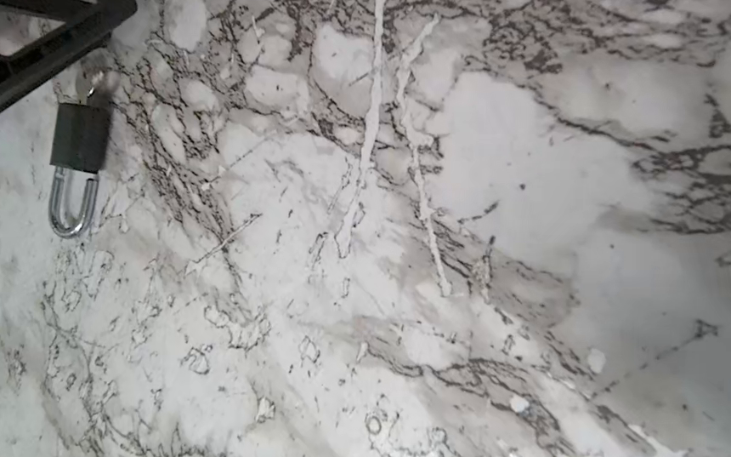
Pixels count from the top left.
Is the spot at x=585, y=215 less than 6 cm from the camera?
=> No.
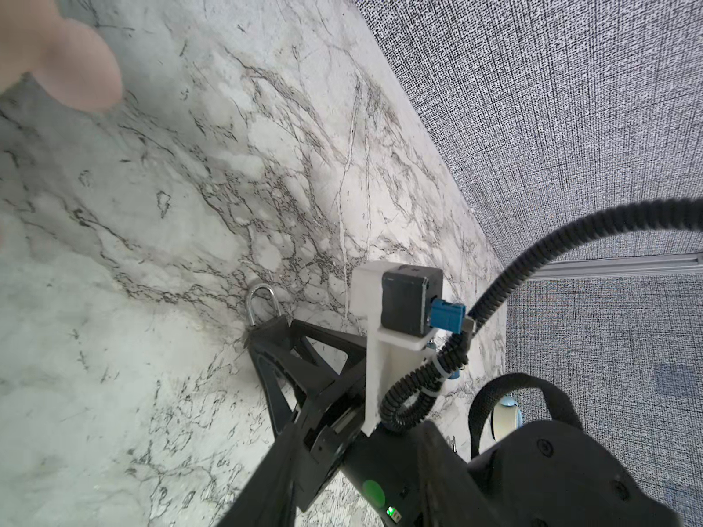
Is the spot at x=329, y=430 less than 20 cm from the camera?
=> Yes.
